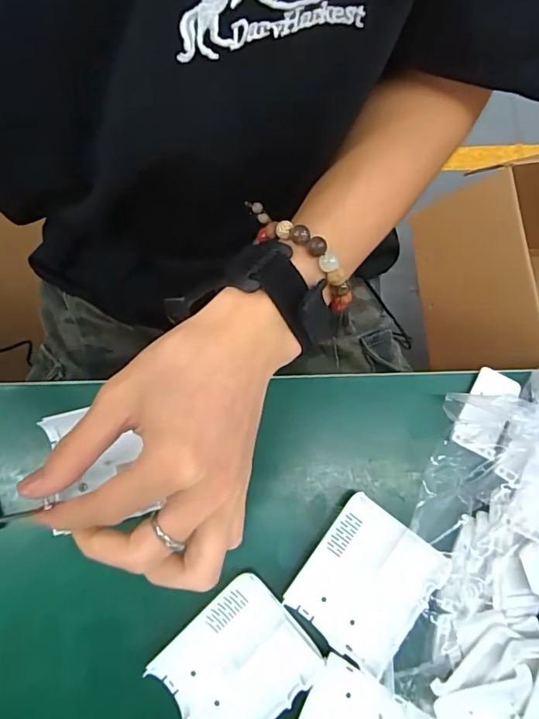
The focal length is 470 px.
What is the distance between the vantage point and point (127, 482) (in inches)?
7.47

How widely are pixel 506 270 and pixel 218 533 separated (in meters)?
0.676

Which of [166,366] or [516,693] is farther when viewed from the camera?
[516,693]

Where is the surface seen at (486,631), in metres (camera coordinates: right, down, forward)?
(0.120, 0.150, 0.257)

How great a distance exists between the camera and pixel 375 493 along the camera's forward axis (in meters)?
0.294

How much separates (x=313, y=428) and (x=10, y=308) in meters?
0.644

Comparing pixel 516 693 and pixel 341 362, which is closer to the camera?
pixel 516 693

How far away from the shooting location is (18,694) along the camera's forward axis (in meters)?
0.275

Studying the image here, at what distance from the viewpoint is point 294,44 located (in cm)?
19.8

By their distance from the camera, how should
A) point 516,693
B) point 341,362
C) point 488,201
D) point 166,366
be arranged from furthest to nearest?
point 488,201 > point 341,362 > point 516,693 > point 166,366

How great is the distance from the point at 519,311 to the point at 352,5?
61.8cm

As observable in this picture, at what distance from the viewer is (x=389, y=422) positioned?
313mm

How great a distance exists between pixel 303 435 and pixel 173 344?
5.05 inches

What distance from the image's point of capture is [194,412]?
0.193 metres

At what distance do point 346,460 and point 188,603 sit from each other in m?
0.131

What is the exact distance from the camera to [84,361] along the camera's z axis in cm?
46.3

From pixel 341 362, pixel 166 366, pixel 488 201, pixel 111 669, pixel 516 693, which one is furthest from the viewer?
pixel 488 201

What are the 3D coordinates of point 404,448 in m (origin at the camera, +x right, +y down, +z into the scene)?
(0.089, 0.058, 0.306)

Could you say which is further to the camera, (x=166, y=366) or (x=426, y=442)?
(x=426, y=442)

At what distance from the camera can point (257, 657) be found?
10.82 inches

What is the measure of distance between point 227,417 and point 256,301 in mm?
58

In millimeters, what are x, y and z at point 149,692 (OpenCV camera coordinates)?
(-71, 197, 276)

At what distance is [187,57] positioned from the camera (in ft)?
0.574
